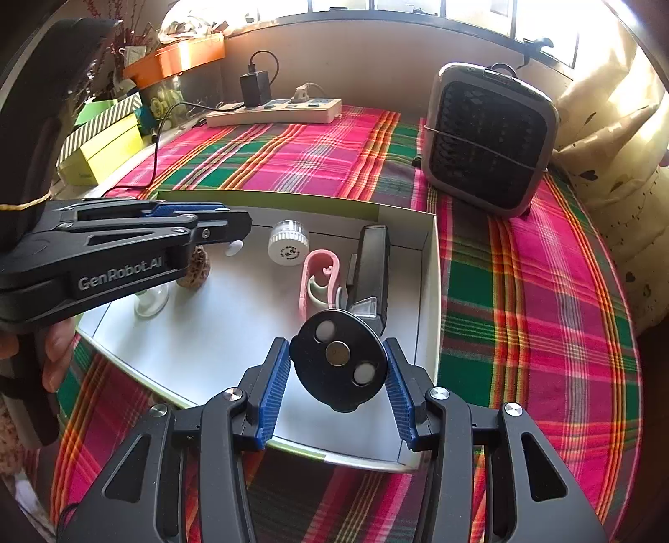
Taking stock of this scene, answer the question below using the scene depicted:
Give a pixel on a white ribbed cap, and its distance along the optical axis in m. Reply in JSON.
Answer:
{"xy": [289, 247], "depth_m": 0.160}

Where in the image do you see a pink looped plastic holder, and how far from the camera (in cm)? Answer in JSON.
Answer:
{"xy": [319, 278], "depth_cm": 15.4}

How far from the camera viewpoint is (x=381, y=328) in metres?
0.127

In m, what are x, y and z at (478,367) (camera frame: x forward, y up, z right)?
(0.130, -0.052, 0.088)

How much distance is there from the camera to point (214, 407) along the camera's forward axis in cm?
6.9

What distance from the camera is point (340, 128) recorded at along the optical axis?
13.14 inches

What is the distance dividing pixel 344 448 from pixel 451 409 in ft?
0.219

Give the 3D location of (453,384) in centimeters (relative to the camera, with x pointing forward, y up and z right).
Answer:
(12.6, -5.9, 6.8)

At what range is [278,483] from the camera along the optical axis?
98mm

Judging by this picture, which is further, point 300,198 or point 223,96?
point 223,96

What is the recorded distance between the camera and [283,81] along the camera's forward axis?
0.459 meters

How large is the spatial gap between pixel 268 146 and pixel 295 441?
12.81 inches

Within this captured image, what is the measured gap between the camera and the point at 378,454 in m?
0.105

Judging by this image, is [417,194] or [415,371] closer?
[415,371]

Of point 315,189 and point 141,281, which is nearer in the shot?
point 141,281

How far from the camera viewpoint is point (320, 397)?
10.7 centimetres

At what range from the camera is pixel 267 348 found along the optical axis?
0.466ft

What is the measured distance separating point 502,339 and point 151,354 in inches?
9.14

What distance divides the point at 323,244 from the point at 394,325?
0.078 m
